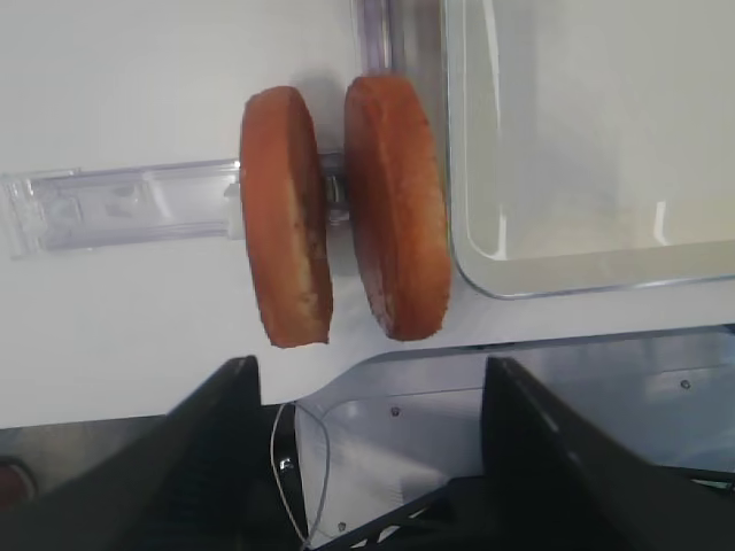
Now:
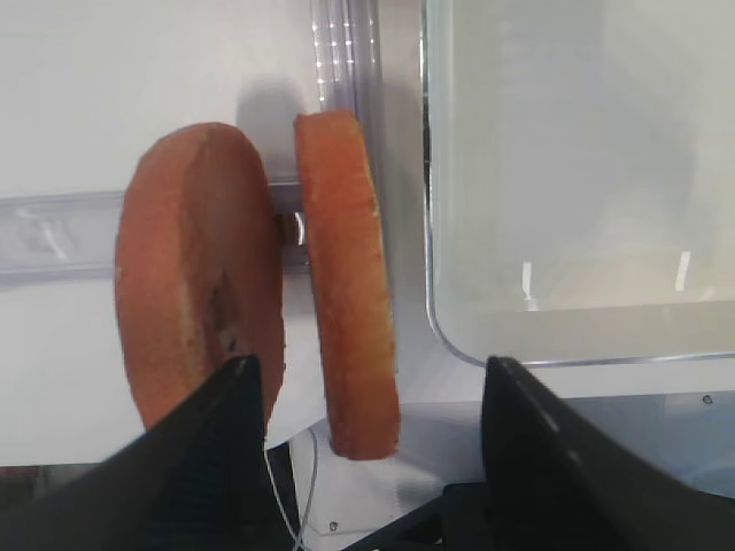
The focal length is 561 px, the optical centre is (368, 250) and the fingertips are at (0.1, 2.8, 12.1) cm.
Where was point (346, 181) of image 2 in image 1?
[405, 109]
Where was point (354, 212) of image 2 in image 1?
[413, 128]
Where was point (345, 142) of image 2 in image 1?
[400, 86]
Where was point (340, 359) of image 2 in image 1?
[408, 230]
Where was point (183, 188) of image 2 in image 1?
[286, 119]
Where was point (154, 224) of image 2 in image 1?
[268, 140]
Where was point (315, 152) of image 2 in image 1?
[379, 92]
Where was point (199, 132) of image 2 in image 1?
[284, 89]
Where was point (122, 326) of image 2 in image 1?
[245, 215]
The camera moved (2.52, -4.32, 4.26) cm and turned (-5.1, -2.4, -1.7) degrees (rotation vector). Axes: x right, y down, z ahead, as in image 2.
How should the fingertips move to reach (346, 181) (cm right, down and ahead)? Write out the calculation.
Match in image 1: (405, 109)
Lens distortion: small
Without the rotation = (405, 109) rotated by (5.1, 2.4, 1.7) degrees = (435, 55)
Shift in y = 55 - 181 = -126 px
Pixels from centre = 55 - 250 = -195 px
Depth = (focal length * move down - pixels from centre * move ahead) / shift = (561 * (-4.32) - (-195) * 4.26) / (-126) = (-2423.52 - (-830.7)) / (-126) = -1592.82 / (-126) = 12.6 cm
Right of the camera = (x - centre x) * depth / focal length = (346 - 368) * 12.6 / 561 = -0.5 cm
Down from the camera = (y - centre y) * depth / focal length = (181 - 250) * 12.6 / 561 = -1.5 cm
Offset = (right, down, depth) - fingertips = (-0.5, -1.5, 12.6) - (0.1, 2.8, 12.1) = (-0.6, -4.3, 0.5) cm
Is that point where the fingertips would close? no
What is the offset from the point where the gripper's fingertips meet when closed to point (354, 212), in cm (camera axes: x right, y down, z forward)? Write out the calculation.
Match in image 1: (413, 128)
Lens distortion: small
Without the rotation = (413, 128) rotated by (5.1, 2.4, 1.7) degrees = (443, 76)
Shift in y = 76 - 212 = -136 px
Pixels from centre = 76 - 250 = -174 px
Depth = (focal length * move down - pixels from centre * move ahead) / shift = (561 * (-4.32) - (-174) * 4.26) / (-136) = (-2423.52 - (-741.24)) / (-136) = -1682.28 / (-136) = 12.4 cm
Right of the camera = (x - centre x) * depth / focal length = (354 - 368) * 12.4 / 561 = -0.3 cm
Down from the camera = (y - centre y) * depth / focal length = (212 - 250) * 12.4 / 561 = -0.8 cm
Offset = (right, down, depth) - fingertips = (-0.3, -0.8, 12.4) - (0.1, 2.8, 12.1) = (-0.4, -3.6, 0.3) cm
Is that point where the fingertips would close? no
